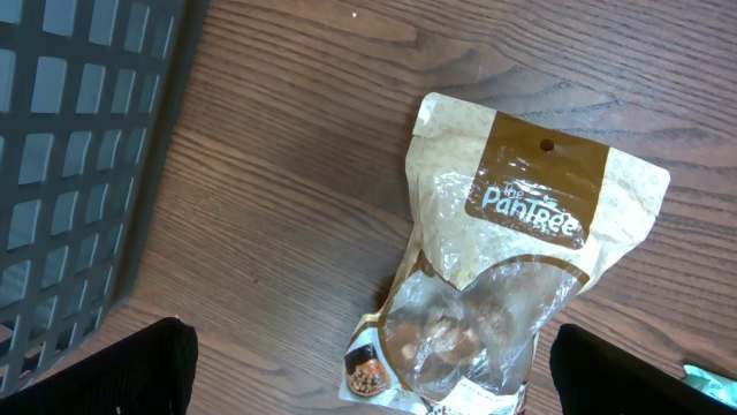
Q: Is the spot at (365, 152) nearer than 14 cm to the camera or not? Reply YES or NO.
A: NO.
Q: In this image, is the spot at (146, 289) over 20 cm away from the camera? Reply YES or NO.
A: YES.
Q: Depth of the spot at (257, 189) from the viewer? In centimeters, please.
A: Its depth is about 28.9 cm.
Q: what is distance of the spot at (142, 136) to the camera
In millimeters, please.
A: I'd estimate 244 mm.
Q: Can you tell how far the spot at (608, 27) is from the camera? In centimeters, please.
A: Approximately 22.2 cm.
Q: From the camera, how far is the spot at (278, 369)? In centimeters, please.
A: It's about 31.9 cm away.
